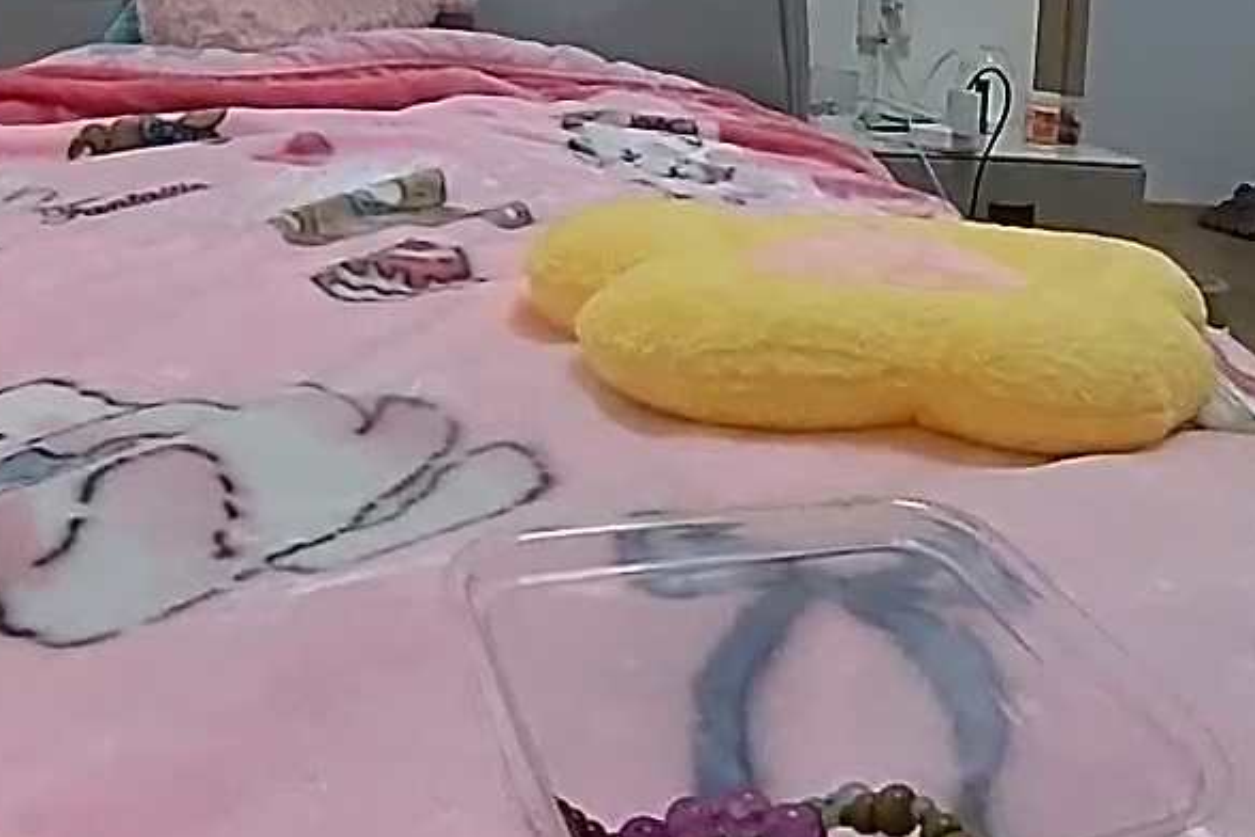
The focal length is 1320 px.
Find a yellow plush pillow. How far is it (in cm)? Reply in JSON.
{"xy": [997, 336], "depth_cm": 48.7}
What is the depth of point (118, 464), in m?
0.39
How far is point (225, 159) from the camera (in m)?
1.11
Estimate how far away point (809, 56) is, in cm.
180.6
